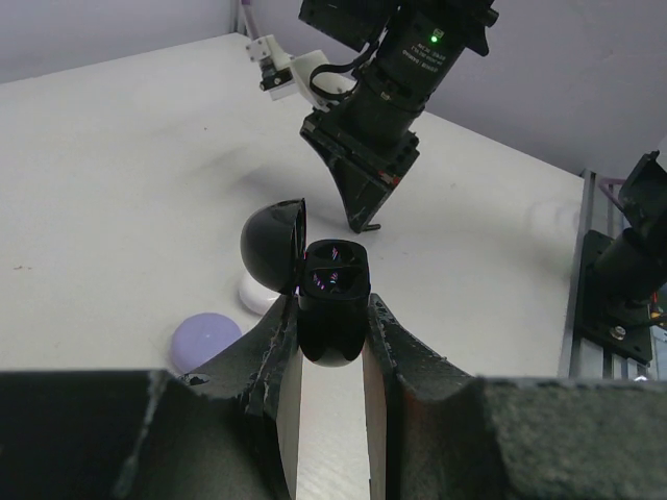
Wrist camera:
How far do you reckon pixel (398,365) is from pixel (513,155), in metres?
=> 0.653m
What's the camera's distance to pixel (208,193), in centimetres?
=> 42.8cm
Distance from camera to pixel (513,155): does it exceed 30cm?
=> yes
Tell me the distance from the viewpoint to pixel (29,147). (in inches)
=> 16.7in
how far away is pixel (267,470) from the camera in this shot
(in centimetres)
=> 7.5cm
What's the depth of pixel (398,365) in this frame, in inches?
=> 3.3in
